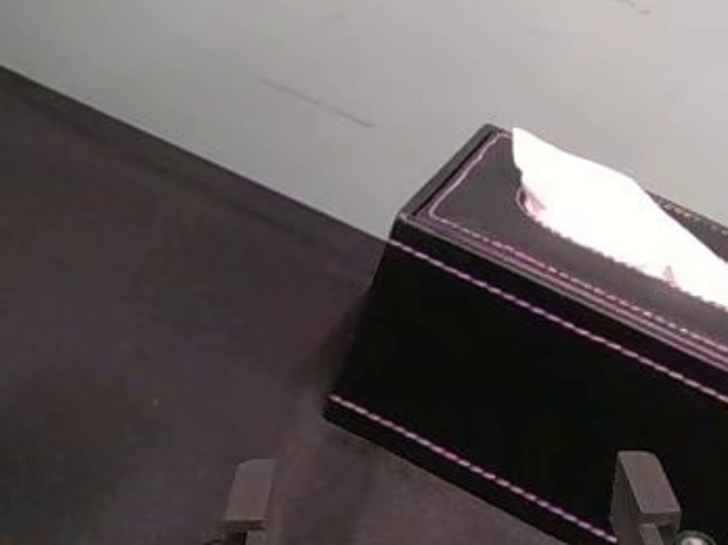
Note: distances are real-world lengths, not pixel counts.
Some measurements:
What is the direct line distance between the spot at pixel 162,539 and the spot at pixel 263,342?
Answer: approx. 0.108 m
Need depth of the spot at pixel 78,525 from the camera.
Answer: approx. 0.259 m
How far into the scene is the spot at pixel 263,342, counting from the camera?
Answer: approx. 0.356 m
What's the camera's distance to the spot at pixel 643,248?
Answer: approx. 0.303 m
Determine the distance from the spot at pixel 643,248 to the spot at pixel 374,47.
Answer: approx. 0.430 m
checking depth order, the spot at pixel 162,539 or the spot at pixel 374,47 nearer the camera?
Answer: the spot at pixel 162,539
